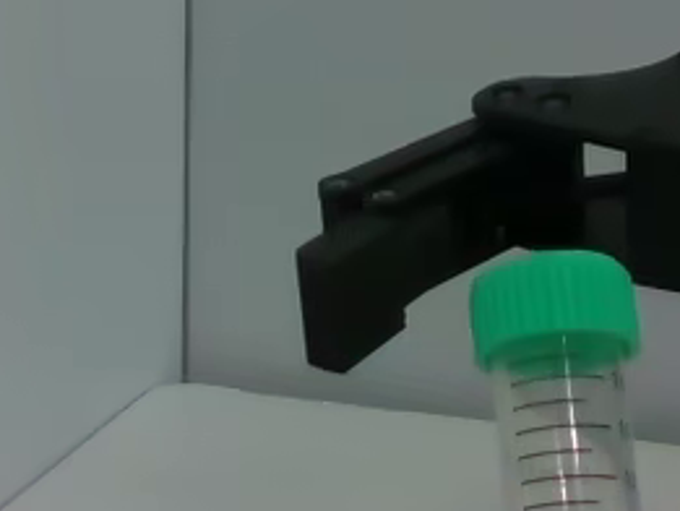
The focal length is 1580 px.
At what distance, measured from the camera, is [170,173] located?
0.882m

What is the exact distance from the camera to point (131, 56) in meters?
0.811

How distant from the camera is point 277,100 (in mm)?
887

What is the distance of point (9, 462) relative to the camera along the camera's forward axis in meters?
0.721

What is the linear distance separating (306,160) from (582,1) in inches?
6.82

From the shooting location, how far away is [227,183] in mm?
904

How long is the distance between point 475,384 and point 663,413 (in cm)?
10.0

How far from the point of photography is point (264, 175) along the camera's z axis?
35.35 inches

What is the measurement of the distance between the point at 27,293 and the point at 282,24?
0.791ft

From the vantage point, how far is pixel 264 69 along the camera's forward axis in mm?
885

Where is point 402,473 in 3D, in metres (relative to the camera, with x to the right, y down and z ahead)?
(0.031, 0.107, 0.792)

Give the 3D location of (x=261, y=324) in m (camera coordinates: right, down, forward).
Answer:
(-0.045, 0.040, 0.917)

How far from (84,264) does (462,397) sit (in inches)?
9.39

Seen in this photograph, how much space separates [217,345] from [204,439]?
4.49 inches

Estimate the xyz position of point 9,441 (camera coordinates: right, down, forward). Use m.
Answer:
(-0.151, 0.085, 0.719)

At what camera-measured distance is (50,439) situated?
2.494 ft

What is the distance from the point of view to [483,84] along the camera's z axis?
85.9cm
